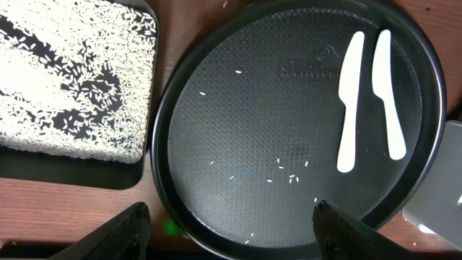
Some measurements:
Right or left: which way to slide the gripper toward the black tray at (24,165)? Answer: left
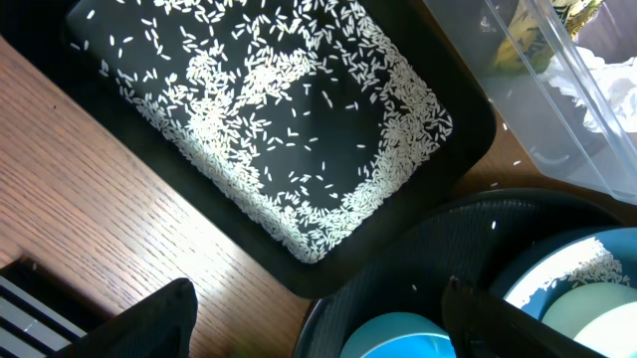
Right or left: which way to slide the gripper toward the black tray at (32,18)? Answer: left
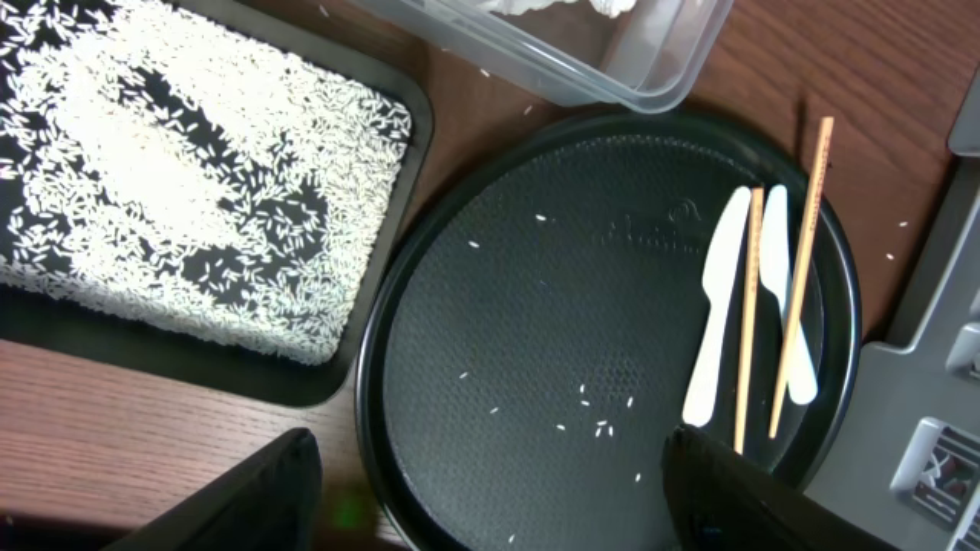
Right or left: which way to slide the gripper toward the black tray at (49,323)? Answer: left
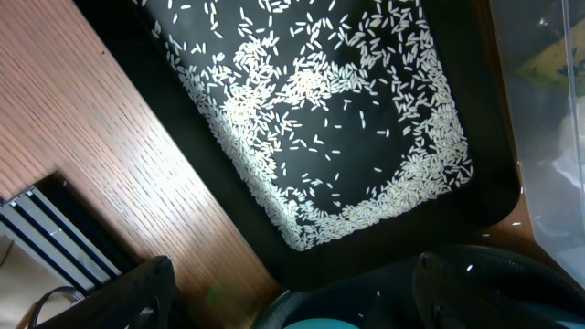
Right or left: which way to slide the gripper toward the black tray at (472,208)? Answer: right
